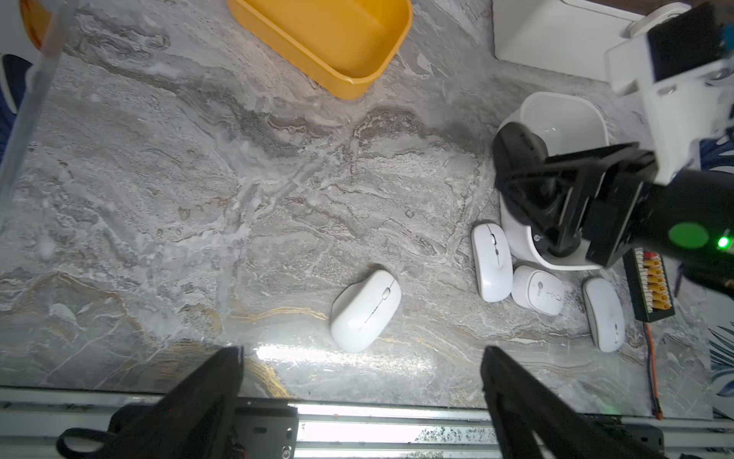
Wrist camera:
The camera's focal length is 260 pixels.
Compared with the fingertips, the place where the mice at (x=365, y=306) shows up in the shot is higher.
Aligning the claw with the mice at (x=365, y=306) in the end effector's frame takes 4 millimeters to the right and 151 millimeters down.
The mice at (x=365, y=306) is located 235 millimeters from the end effector's fingertips.
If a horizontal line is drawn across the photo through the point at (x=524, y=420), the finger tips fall above it.
